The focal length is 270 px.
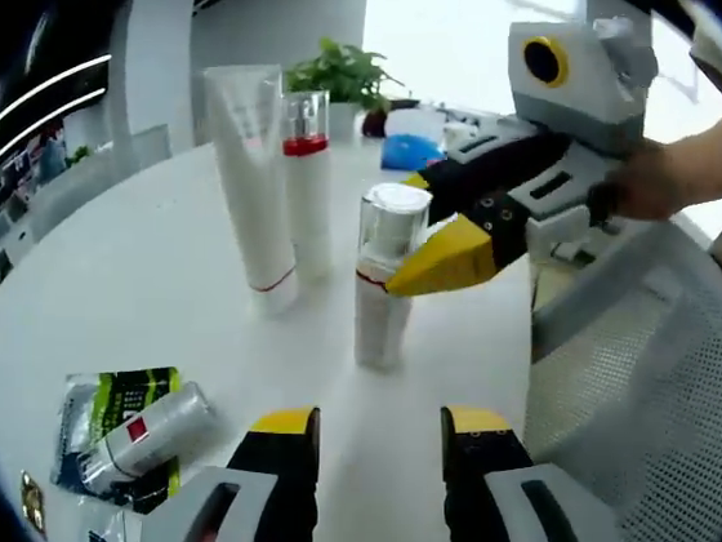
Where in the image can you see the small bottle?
(150, 435)

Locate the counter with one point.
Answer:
(87,297)

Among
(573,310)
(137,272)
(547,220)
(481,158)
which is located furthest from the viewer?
(137,272)

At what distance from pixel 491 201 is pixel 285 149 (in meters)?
0.144

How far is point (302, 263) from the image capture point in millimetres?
243

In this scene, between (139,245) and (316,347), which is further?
(139,245)

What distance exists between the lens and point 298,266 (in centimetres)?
24.3

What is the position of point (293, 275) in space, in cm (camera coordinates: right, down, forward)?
(-5.4, 0.3, 21.4)

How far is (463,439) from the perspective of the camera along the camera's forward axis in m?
0.074

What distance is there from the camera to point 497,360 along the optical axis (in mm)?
189

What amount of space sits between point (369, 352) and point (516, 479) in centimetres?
12.9

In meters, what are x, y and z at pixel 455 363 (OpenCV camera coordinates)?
(0.071, 0.068, 0.188)

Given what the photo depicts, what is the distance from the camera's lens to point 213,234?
0.324 metres

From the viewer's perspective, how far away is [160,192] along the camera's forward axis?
0.477 metres

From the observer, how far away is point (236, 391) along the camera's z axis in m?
0.161

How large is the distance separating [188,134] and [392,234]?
2984 millimetres

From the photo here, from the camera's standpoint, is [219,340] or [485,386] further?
[219,340]

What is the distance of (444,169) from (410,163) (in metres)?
0.433

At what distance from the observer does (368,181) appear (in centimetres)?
48.5
